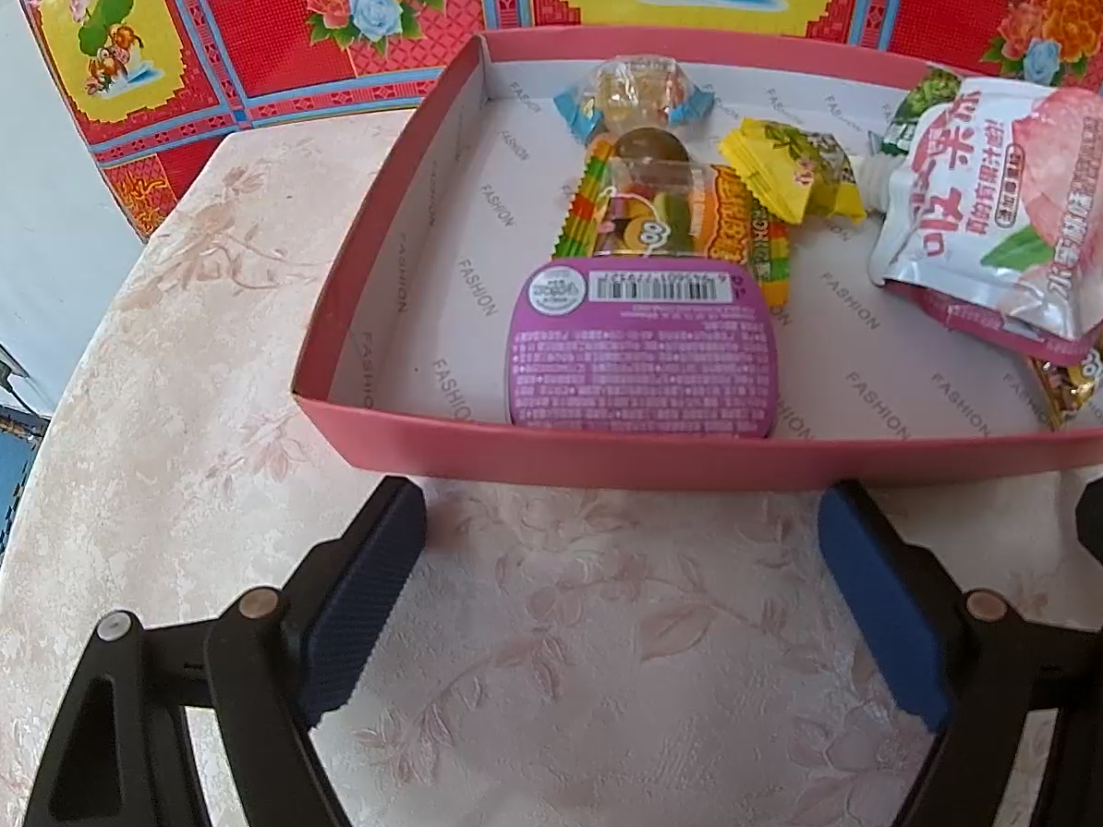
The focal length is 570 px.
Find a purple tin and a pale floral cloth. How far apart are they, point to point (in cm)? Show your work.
Purple tin: pixel (642, 349), depth ≈ 11.7 cm
Pale floral cloth: pixel (179, 369), depth ≈ 13.9 cm
Offset in the image plane ≈ 14.3 cm
Depth offset = 13.9 − 11.7 = 2.2 cm
Distance = √(offset in the image plane² + depth offset²) = √(14.3² + 2.2²) = 14.5 cm
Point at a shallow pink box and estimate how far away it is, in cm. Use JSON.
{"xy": [549, 456], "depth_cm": 10.6}
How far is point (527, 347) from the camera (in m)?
0.12
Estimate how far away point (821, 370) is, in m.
0.14
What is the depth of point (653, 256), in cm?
13.5
